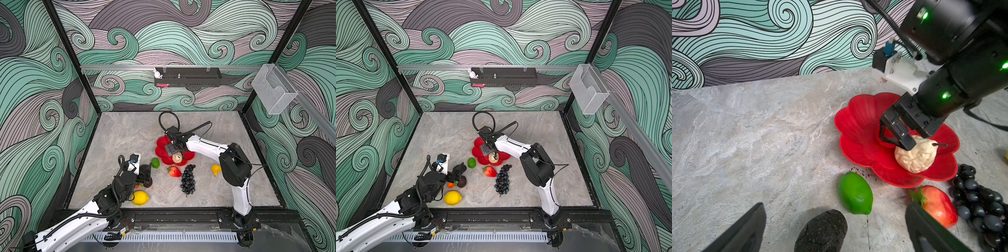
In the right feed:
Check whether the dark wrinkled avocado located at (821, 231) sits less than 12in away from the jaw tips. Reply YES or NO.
YES

